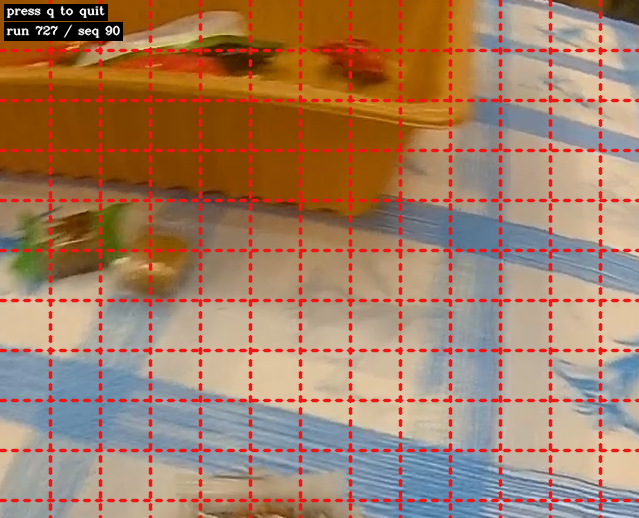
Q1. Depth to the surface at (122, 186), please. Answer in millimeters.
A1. 288 mm.

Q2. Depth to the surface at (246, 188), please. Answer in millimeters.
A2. 277 mm.

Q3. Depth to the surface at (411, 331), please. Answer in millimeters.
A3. 233 mm.

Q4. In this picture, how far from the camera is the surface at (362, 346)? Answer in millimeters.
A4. 227 mm.

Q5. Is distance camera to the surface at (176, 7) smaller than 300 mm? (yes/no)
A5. No.

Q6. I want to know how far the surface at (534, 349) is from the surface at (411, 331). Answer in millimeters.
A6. 43 mm.

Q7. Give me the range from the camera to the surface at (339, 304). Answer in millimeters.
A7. 241 mm.

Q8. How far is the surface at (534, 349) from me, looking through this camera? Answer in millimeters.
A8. 231 mm.

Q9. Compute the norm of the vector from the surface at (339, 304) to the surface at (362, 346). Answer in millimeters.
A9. 20 mm.

